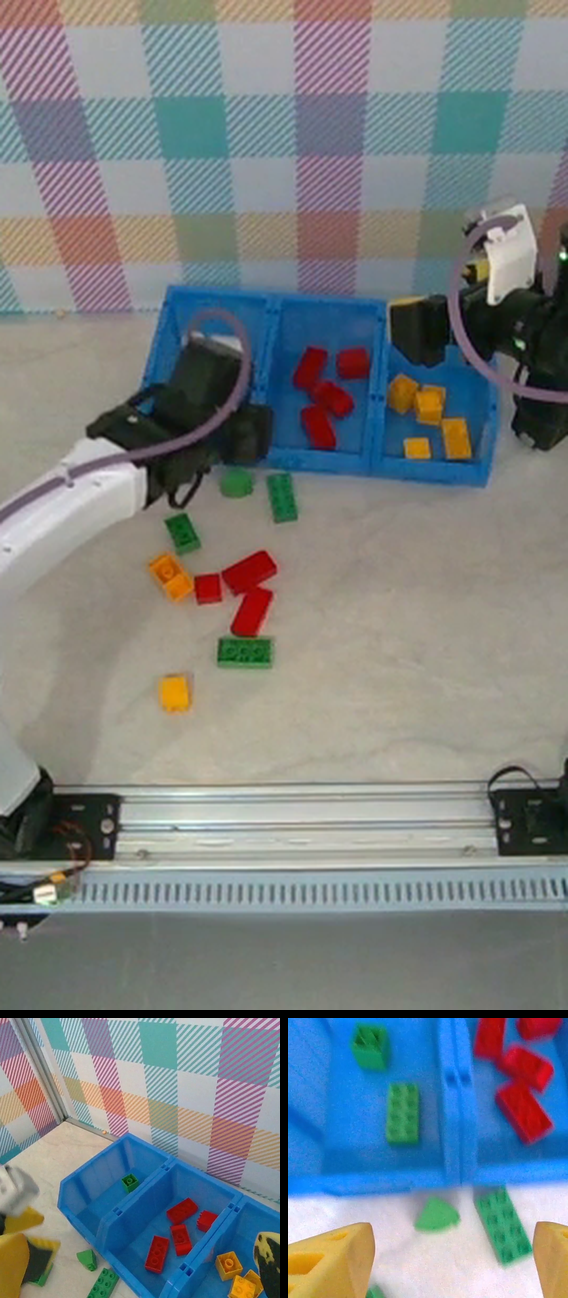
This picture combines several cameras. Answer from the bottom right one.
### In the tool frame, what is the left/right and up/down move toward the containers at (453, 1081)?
right by 0.1 inches and up by 0.9 inches

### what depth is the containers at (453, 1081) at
approximately 7.4 inches

